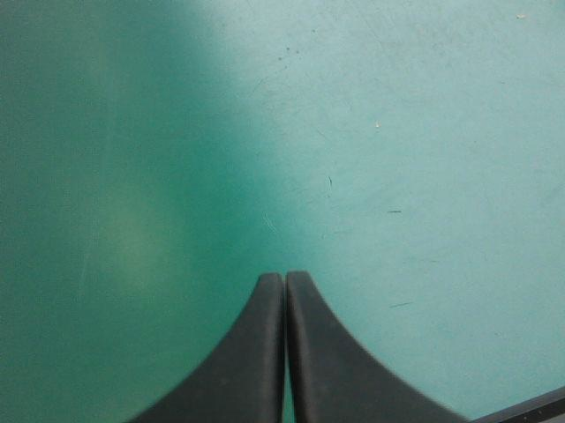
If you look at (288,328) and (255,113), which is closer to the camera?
(288,328)

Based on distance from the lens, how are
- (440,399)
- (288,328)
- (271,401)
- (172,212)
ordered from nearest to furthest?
(271,401)
(288,328)
(440,399)
(172,212)

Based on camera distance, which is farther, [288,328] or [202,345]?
[202,345]

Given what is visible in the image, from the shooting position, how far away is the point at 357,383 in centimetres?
6.7

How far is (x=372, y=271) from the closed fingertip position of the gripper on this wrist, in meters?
0.159

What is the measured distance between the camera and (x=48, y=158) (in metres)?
0.363

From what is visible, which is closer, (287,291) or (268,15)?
(287,291)

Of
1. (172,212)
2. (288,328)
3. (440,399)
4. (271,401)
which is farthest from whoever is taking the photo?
(172,212)

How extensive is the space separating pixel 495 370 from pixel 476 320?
0.086 ft

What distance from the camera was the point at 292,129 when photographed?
0.331 meters

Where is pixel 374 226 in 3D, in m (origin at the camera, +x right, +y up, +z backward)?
(0.061, -0.023, -0.280)

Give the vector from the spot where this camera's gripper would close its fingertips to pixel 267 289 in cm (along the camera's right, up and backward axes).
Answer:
(-0.4, 0.8, 1.7)

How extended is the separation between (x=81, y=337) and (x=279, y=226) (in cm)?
14.5

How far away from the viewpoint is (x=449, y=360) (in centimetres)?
23.7

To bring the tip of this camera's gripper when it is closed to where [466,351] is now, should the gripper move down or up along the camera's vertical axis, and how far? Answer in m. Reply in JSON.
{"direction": "down", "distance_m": 0.056}

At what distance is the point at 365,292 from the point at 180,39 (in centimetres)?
28.5

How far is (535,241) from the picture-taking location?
10.18 inches

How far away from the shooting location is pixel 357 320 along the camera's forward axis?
255 millimetres

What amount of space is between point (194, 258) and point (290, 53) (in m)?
0.192

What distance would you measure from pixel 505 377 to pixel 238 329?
7.94 inches

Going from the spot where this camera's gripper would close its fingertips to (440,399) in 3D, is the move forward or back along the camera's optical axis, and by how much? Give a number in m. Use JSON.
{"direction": "forward", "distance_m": 0.109}

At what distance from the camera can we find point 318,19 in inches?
15.14

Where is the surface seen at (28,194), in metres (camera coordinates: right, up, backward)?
(-0.197, -0.004, -0.347)

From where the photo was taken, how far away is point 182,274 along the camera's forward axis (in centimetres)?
29.0

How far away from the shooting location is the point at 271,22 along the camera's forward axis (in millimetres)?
394

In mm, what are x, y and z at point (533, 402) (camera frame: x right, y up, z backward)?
(128, -107, -221)

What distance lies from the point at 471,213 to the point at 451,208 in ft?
0.039
